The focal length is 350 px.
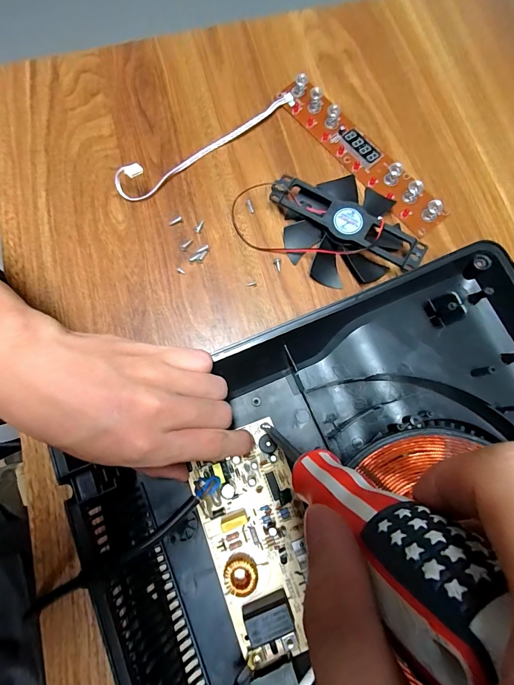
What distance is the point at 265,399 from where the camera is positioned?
268 millimetres

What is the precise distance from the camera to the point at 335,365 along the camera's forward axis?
0.888 ft

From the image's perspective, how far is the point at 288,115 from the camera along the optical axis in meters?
0.352

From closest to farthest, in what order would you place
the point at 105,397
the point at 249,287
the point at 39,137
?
the point at 105,397 → the point at 249,287 → the point at 39,137

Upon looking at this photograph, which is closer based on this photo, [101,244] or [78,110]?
[101,244]

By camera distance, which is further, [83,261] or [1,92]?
[1,92]

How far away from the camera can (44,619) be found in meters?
0.245

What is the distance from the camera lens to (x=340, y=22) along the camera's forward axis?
1.253 ft

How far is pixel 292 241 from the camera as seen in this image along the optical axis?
31.2cm

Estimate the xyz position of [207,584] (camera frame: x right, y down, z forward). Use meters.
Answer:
(-0.034, 0.165, 0.239)

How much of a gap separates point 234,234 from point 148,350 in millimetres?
160

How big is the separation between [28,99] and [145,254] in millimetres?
218

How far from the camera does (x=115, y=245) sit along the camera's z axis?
0.317 m

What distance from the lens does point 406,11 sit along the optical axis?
386 millimetres

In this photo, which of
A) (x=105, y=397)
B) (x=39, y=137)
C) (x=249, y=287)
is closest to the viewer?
(x=105, y=397)

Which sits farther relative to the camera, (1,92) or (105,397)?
(1,92)

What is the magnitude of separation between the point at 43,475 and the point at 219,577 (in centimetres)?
15.6

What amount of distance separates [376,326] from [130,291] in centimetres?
21.0

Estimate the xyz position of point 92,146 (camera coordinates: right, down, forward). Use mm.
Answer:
(-162, -193, 341)

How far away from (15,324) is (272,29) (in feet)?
1.372

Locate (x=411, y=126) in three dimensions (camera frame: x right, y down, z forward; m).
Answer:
(0.158, -0.222, 0.359)

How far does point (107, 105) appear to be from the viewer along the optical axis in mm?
354

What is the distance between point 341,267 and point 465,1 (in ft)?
1.197
